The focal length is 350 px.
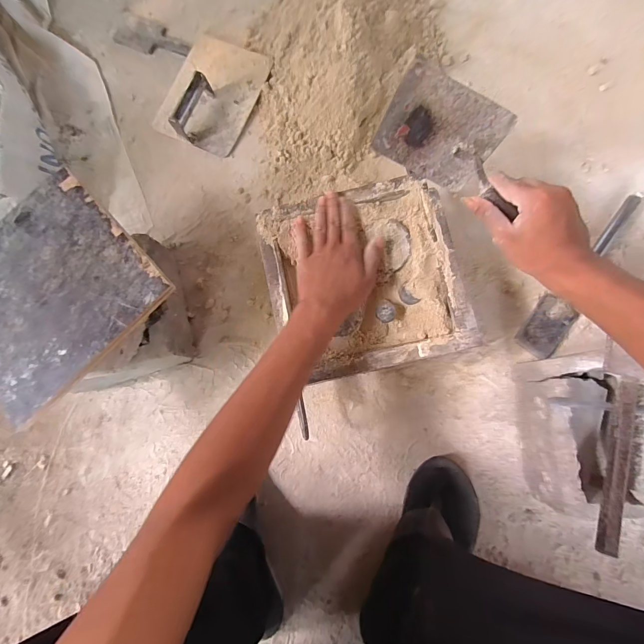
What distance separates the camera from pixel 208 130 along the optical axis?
0.626 metres

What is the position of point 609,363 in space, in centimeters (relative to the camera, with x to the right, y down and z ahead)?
(36.0, 5.2, 43.3)

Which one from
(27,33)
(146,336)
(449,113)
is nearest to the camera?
(449,113)

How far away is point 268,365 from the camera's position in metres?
0.346

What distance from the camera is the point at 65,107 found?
0.672 metres

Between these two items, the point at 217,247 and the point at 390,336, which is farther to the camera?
the point at 217,247

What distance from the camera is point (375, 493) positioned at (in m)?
0.531

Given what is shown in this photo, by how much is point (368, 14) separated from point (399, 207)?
355mm

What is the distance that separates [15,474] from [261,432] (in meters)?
0.538

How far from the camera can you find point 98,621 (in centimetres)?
20.5

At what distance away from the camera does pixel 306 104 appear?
594 millimetres

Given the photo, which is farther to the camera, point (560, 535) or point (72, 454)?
point (72, 454)

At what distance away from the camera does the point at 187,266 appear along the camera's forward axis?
0.605 metres

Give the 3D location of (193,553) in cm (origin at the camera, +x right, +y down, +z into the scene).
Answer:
(-9.4, 17.0, 25.3)

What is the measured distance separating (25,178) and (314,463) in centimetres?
67.7

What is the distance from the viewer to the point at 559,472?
440 millimetres

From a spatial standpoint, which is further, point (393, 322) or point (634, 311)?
point (393, 322)

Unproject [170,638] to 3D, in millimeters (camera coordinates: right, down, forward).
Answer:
(-95, 199, 217)

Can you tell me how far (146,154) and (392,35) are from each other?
0.477 m

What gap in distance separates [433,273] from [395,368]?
173 mm

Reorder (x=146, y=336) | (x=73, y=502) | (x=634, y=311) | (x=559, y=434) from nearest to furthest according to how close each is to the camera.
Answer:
(x=634, y=311) → (x=559, y=434) → (x=146, y=336) → (x=73, y=502)

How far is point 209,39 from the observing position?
2.148ft

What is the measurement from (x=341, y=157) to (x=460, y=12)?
36.6 centimetres
